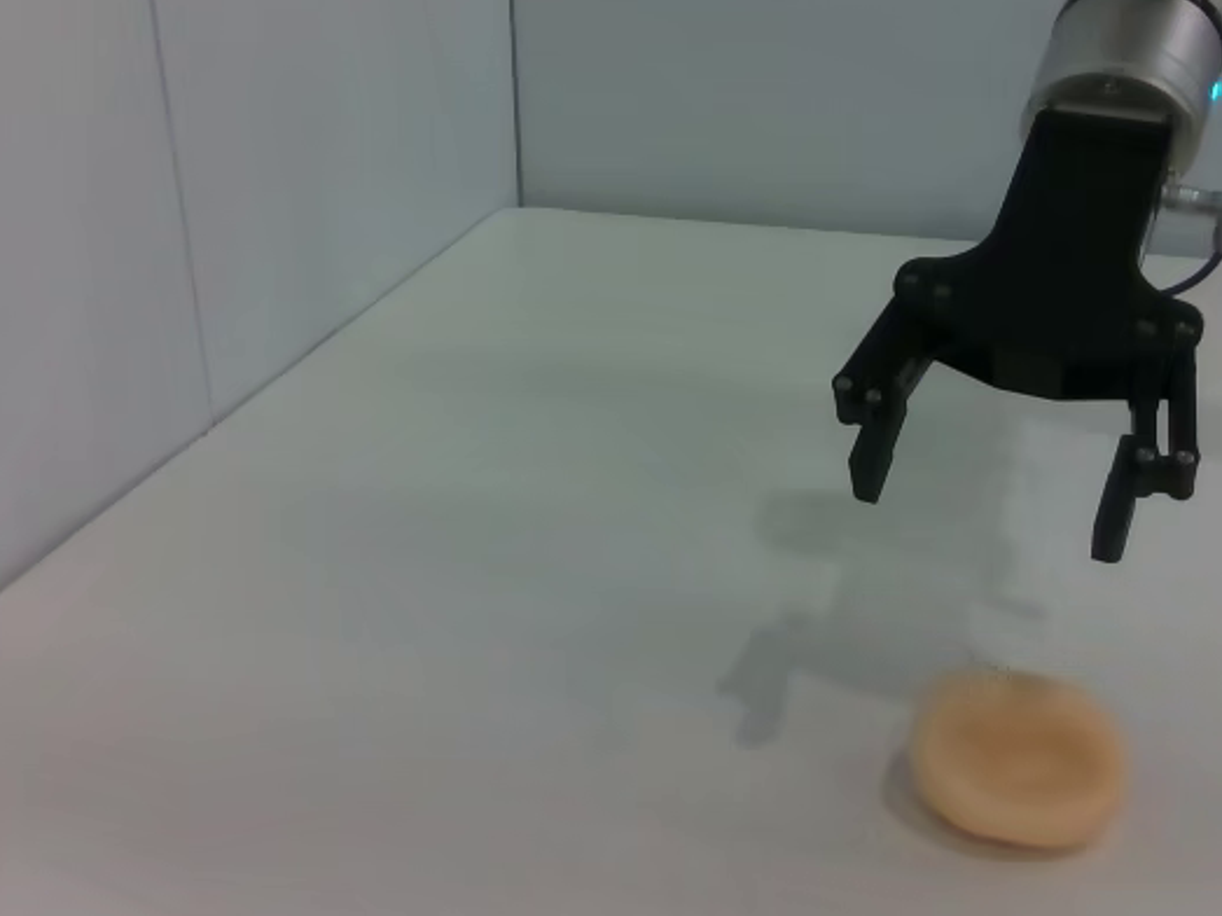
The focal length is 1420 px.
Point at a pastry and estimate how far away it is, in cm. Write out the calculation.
Location: (1019, 755)
Opposite edges: (996, 845), (1039, 673)
Apparent size = √((1039 − 996)² + (845 − 673)²) = 177 px
Physical size ≈ 5.5 cm
Depth = focal length × physical size / apparent size = 1420 × 5.5 / 177 = 44.1 cm
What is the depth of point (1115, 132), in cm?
40.1
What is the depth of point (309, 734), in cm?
46.7
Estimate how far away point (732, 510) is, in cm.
60.3
